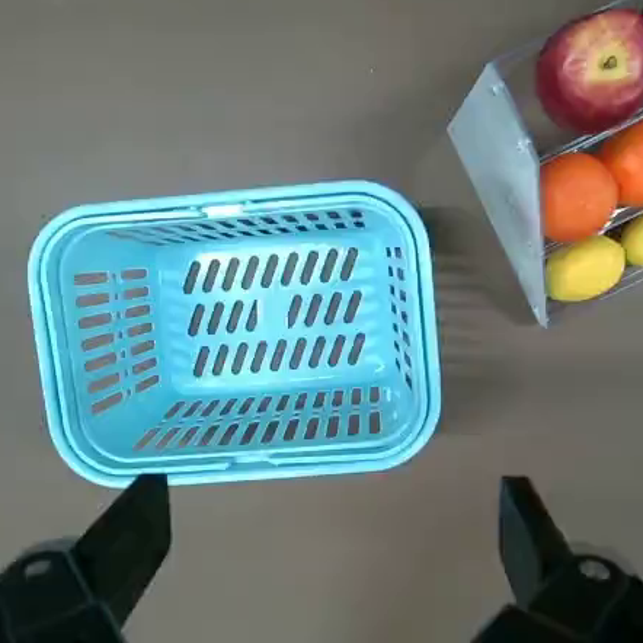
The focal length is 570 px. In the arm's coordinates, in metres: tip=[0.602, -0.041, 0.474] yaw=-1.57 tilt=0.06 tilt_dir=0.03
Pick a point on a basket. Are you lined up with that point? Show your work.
Basket: pixel (237, 205)
Spot straight below the gripper: (368, 320)
Offset right in the image ~ -0.099 m
Offset up in the image ~ 0.108 m
Image right, in the arm's axes = (cos(yaw), sin(yaw)) = (cos(-1.57), sin(-1.57)) = (0.001, -1.000)
Image up, in the arm's axes = (-sin(yaw), cos(yaw)) = (1.000, 0.001)
Move = offset right * image right + offset up * image up = -0.099 * (0.001, -1.000) + 0.108 * (1.000, 0.001) = (0.108, 0.099) m
Goal = tip + move = (0.602, -0.041) + (0.108, 0.099) = (0.710, 0.058) m
Length of the move = sqrt(0.108**2 + 0.099**2) = 0.147 m
Lined up (within 0.02 m)? 0.147 >= 0.02, so no
